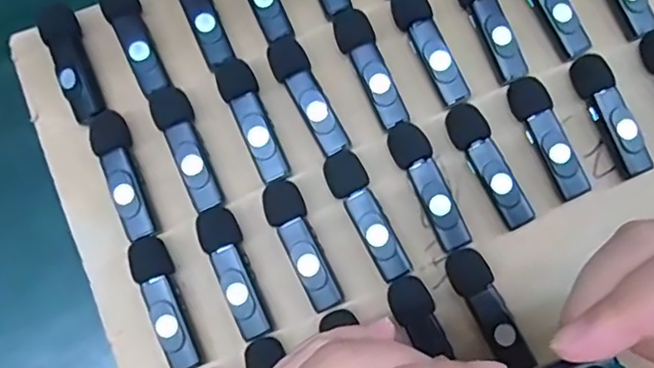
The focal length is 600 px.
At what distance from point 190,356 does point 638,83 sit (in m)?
0.266

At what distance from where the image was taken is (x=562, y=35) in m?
0.305

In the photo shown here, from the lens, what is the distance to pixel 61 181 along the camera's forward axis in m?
0.313

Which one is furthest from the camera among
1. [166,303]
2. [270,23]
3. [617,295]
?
[270,23]

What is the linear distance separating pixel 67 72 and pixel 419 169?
181 mm

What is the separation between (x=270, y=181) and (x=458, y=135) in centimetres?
9.7

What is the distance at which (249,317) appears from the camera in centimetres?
28.2

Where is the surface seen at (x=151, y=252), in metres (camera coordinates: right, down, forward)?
(-0.083, 0.033, 0.293)

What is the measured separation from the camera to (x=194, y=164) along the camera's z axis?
11.65 inches

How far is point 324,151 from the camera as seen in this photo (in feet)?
0.984

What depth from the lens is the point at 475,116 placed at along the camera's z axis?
298 mm

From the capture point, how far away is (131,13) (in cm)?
31.6

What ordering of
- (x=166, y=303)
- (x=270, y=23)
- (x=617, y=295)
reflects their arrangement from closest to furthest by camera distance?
(x=617, y=295) → (x=166, y=303) → (x=270, y=23)

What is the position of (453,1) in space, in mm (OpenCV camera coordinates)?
(68, -98, 318)

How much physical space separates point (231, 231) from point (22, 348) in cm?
13.1

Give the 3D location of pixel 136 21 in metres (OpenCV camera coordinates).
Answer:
(-0.098, -0.084, 0.315)

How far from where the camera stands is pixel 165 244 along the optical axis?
0.302 meters

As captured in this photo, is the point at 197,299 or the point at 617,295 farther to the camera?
the point at 197,299

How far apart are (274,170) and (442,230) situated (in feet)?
0.285

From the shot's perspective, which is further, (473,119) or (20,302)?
(20,302)

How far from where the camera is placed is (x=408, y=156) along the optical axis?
296 millimetres

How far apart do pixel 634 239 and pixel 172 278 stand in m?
0.204
